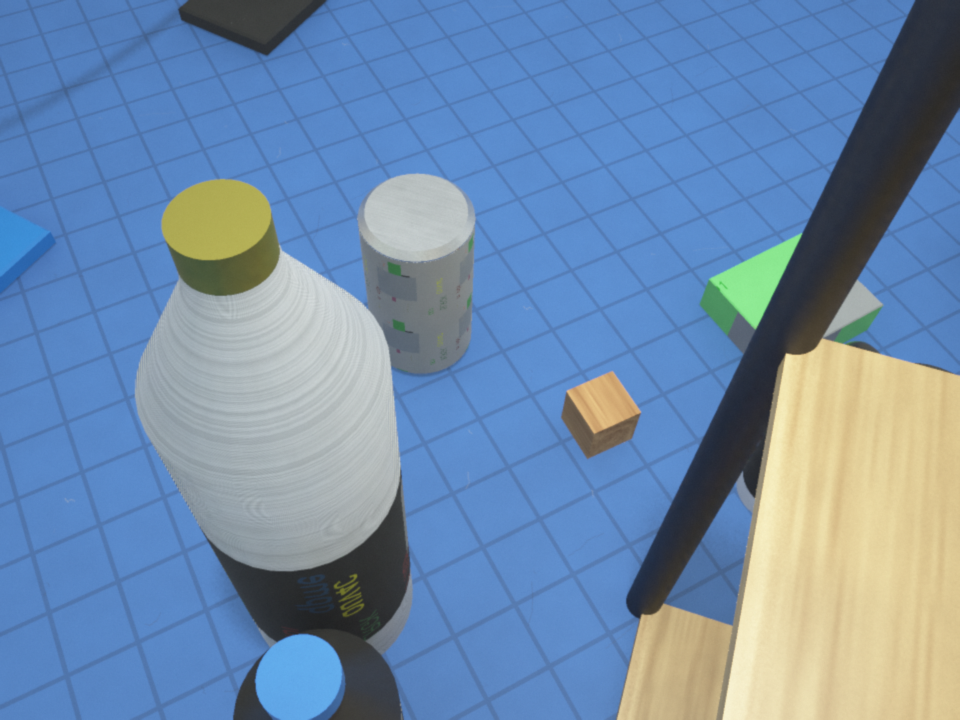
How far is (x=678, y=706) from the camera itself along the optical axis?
1.566ft

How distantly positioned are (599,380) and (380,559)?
0.695 feet

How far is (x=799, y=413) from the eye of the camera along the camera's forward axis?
27.6 centimetres

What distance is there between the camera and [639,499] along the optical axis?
1.806 feet

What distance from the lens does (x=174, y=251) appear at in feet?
0.814

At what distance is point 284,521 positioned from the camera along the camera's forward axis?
1.053 feet

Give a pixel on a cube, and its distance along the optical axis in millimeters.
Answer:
[600, 414], 544 millimeters

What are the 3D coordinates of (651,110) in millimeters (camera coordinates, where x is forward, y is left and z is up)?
(741, -139, 202)

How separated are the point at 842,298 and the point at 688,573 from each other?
29.6 cm

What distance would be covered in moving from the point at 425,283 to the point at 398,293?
0.019 m

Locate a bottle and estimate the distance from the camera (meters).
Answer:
[278,423], 0.286 meters

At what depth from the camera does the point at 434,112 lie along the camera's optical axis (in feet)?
2.403

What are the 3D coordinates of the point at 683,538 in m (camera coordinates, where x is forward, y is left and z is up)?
(0.414, -0.092, -0.081)

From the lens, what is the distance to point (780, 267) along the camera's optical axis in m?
0.615

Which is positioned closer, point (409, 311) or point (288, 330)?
point (288, 330)

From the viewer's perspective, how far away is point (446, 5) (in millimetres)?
809

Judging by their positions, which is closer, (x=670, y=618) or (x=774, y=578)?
(x=774, y=578)

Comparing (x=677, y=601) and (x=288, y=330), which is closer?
(x=288, y=330)

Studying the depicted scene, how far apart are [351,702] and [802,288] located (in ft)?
0.717
